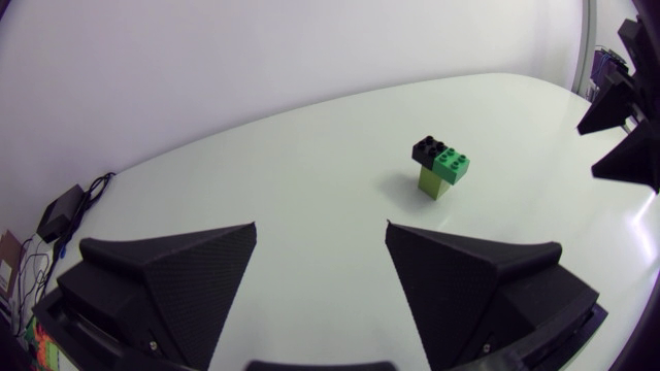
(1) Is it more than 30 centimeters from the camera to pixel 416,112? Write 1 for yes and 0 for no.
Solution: 1
